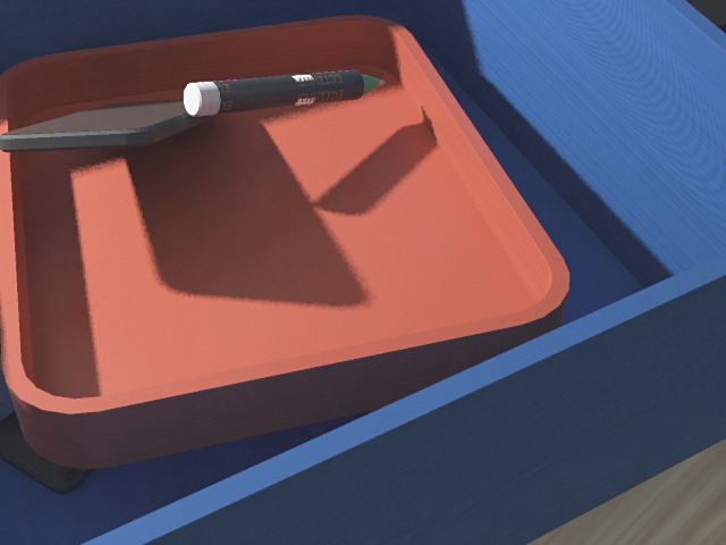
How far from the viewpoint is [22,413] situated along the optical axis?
1.391 feet

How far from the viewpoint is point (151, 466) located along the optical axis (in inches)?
20.36

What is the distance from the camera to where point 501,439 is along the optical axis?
0.39 metres

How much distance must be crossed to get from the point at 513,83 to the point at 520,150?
0.04m

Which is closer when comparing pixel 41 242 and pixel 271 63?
pixel 41 242

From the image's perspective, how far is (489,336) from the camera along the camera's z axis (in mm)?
446

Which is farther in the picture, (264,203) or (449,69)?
(449,69)

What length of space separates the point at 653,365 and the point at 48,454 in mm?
250

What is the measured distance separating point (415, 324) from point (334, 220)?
89 mm

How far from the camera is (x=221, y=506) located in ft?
1.06

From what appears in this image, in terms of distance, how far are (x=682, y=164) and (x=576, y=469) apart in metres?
0.17

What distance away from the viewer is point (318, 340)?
1.589 feet

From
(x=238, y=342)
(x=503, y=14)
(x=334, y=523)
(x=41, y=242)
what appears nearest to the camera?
(x=334, y=523)

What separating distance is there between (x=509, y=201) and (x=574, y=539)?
16.7 cm

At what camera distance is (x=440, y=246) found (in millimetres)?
536

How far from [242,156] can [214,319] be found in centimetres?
13.7

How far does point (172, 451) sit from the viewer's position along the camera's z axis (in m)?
0.44

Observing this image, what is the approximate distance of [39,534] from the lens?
0.49 metres

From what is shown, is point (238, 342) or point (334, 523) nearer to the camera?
point (334, 523)

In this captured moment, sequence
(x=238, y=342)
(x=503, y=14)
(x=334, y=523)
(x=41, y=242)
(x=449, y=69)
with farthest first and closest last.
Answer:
1. (x=449, y=69)
2. (x=503, y=14)
3. (x=41, y=242)
4. (x=238, y=342)
5. (x=334, y=523)

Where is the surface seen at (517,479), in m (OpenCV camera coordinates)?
(0.064, 0.086, 0.432)

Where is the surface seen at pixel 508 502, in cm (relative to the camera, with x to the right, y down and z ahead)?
(6.2, 9.8, 44.6)

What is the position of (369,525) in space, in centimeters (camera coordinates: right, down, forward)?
(0.2, 9.4, 38.8)
